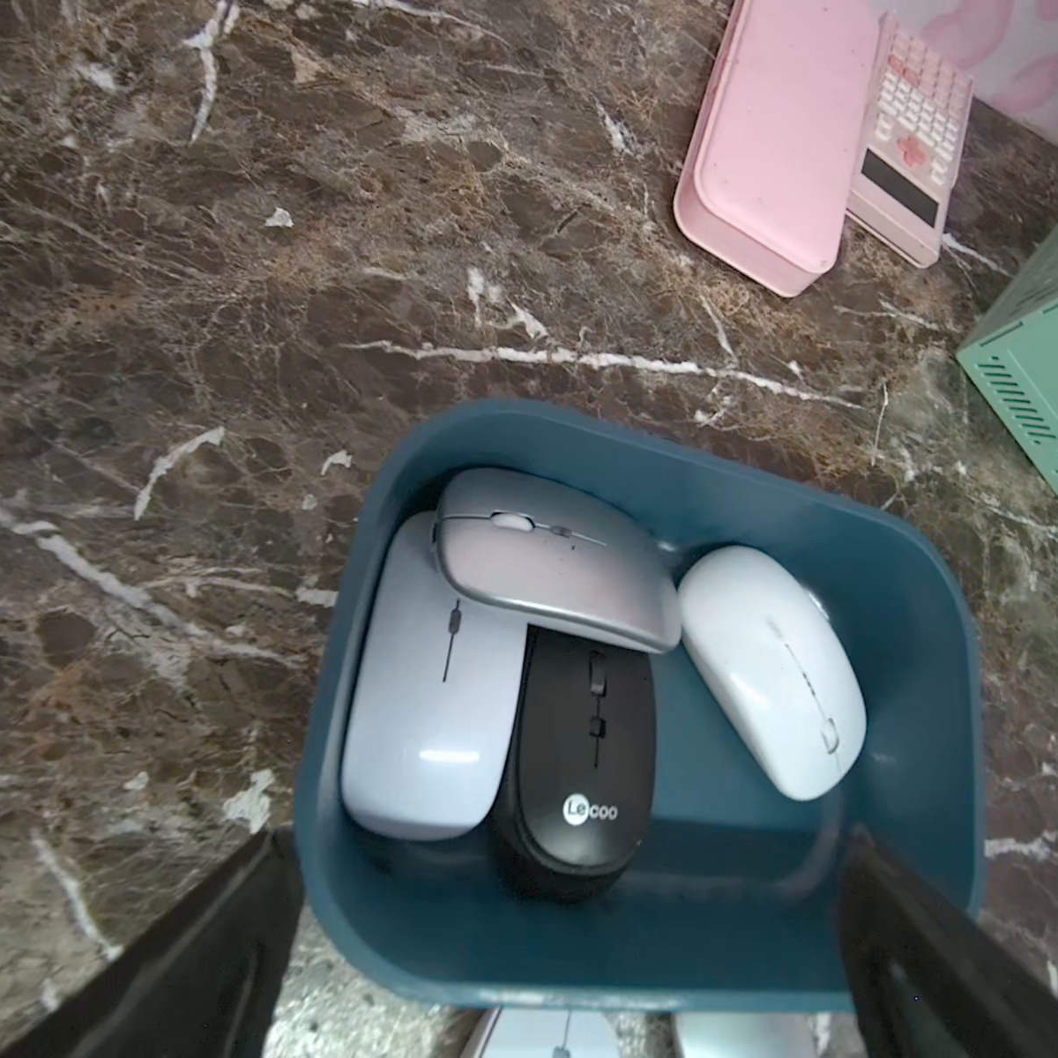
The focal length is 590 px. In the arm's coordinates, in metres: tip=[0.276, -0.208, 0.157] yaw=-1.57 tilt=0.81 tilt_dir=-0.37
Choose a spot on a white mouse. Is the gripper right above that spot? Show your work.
White mouse: pixel (772, 668)
Where the gripper would land: (441, 779)
Offset right in the picture ≈ 0.133 m
Offset up in the picture ≈ 0.035 m
Picture right, in the arm's axes = (cos(yaw), sin(yaw)) = (cos(-1.57), sin(-1.57)) = (0.001, -1.000)
Picture up, in the arm's axes = (-sin(yaw), cos(yaw)) = (1.000, 0.001)
Move = offset right · picture right + offset up · picture up = 0.133 · (0.001, -1.000) + 0.035 · (1.000, 0.001) = (0.035, -0.133) m
Goal = tip + move = (0.276, -0.208) + (0.035, -0.133) = (0.311, -0.341) m
Distance to move = √(0.035² + (-0.133)²) = 0.138 m
Lined up (within 0.02 m)? 0.138 ≥ 0.02, so no
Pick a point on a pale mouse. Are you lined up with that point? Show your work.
Pale mouse: pixel (424, 696)
Where the gripper would land: (441, 779)
Offset right in the picture ≈ -0.007 m
Offset up in the picture ≈ 0.025 m
Picture right, in the arm's axes = (cos(yaw), sin(yaw)) = (cos(-1.57), sin(-1.57)) = (0.001, -1.000)
Picture up, in the arm's axes = (-sin(yaw), cos(yaw)) = (1.000, 0.001)
Move = offset right · picture right + offset up · picture up = -0.007 · (0.001, -1.000) + 0.025 · (1.000, 0.001) = (0.025, 0.007) m
Goal = tip + move = (0.276, -0.208) + (0.025, 0.007) = (0.301, -0.201) m
Distance to move = √(0.025² + 0.007²) = 0.026 m
Lined up (within 0.02 m)? 0.026 ≥ 0.02, so no
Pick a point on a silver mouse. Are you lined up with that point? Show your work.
Silver mouse: pixel (552, 567)
Where the gripper would land: (441, 779)
Offset right in the picture ≈ 0.033 m
Offset up in the picture ≈ 0.066 m
Picture right, in the arm's axes = (cos(yaw), sin(yaw)) = (cos(-1.57), sin(-1.57)) = (0.001, -1.000)
Picture up, in the arm's axes = (-sin(yaw), cos(yaw)) = (1.000, 0.001)
Move = offset right · picture right + offset up · picture up = 0.033 · (0.001, -1.000) + 0.066 · (1.000, 0.001) = (0.066, -0.033) m
Goal = tip + move = (0.276, -0.208) + (0.066, -0.033) = (0.342, -0.241) m
Distance to move = √(0.066² + (-0.033)²) = 0.074 m
Lined up (within 0.02 m)? 0.074 ≥ 0.02, so no
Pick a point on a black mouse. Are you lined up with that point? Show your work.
Black mouse: pixel (578, 761)
Where the gripper would land: (441, 779)
Offset right in the picture ≈ 0.048 m
Offset up in the picture ≈ 0.004 m
Picture right, in the arm's axes = (cos(yaw), sin(yaw)) = (cos(-1.57), sin(-1.57)) = (0.001, -1.000)
Picture up, in the arm's axes = (-sin(yaw), cos(yaw)) = (1.000, 0.001)
Move = offset right · picture right + offset up · picture up = 0.048 · (0.001, -1.000) + 0.004 · (1.000, 0.001) = (0.004, -0.048) m
Goal = tip + move = (0.276, -0.208) + (0.004, -0.048) = (0.280, -0.256) m
Distance to move = √(0.004² + (-0.048)²) = 0.048 m
Lined up (within 0.02 m)? 0.048 ≥ 0.02, so no
